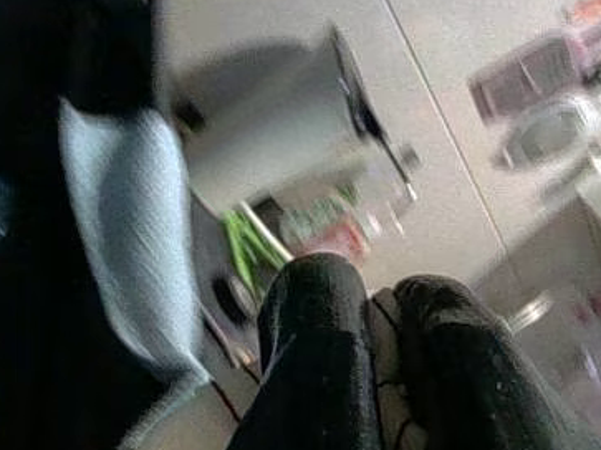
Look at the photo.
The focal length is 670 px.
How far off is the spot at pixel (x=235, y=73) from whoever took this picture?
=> 88.6 cm
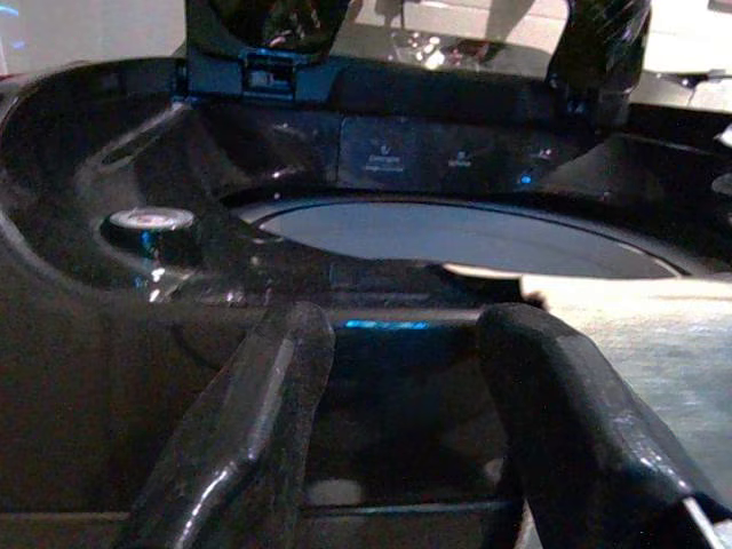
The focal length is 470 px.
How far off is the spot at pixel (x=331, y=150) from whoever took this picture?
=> 53.9 cm
